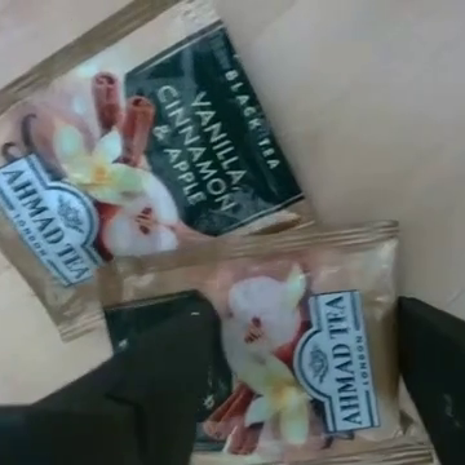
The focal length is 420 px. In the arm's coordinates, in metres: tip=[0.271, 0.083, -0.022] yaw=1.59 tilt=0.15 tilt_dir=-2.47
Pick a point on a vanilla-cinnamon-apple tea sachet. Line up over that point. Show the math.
Vanilla-cinnamon-apple tea sachet: pixel (297, 342)
Going straight down, the gripper lands at: (300, 309)
Offset right in the image ≈ -0.001 m
Offset up in the image ≈ 0.002 m
Image right, in the arm's axes = (cos(yaw), sin(yaw)) = (cos(1.59), sin(1.59)) = (-0.019, 1.000)
Image up, in the arm's axes = (-sin(yaw), cos(yaw)) = (-1.000, -0.019)
Move = offset right * image right + offset up * image up = -0.001 * (-0.019, 1.000) + 0.002 * (-1.000, -0.019) = (-0.002, -0.001) m
Target = tip + move = (0.271, 0.083) + (-0.002, -0.001) = (0.269, 0.082) m
Distance to move = sqrt((-0.002)^2 + (-0.001)^2) = 0.002 m
Lined up already (within 0.02 m)? 0.002 < 0.02, so yes
